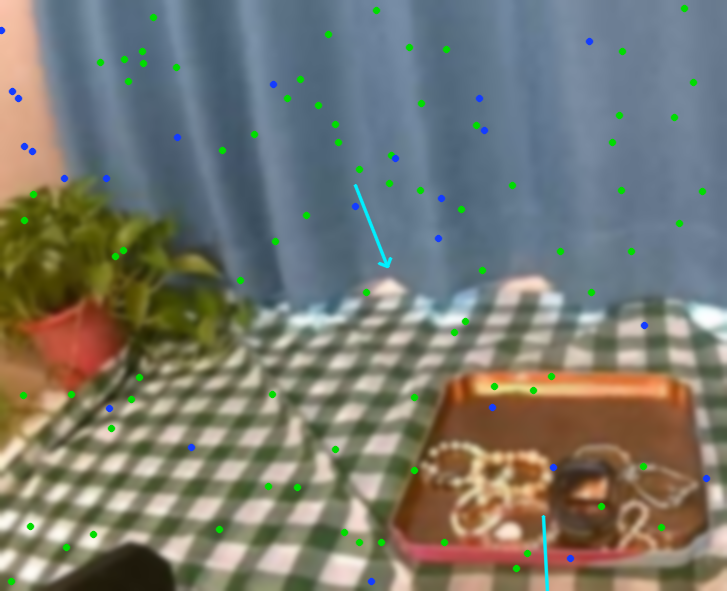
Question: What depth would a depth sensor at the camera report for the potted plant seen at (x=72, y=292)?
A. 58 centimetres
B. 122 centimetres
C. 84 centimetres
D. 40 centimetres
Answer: C.

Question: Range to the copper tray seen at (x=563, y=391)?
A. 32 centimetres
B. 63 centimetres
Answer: B.

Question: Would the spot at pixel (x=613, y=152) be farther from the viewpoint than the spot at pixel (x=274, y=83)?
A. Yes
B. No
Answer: B.

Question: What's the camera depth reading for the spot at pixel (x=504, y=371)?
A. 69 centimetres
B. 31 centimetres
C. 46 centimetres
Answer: A.

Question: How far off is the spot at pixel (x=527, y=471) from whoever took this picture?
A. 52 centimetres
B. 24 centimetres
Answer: A.

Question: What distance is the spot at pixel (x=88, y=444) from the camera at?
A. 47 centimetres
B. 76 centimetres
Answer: B.

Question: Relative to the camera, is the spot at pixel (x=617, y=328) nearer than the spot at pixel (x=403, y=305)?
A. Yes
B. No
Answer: A.

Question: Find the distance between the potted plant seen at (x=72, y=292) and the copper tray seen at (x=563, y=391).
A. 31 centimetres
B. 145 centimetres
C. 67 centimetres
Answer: C.

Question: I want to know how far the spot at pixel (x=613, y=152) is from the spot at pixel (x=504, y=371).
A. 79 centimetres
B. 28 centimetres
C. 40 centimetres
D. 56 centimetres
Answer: B.

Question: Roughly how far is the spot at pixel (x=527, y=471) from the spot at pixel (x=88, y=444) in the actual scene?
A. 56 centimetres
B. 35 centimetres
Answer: A.

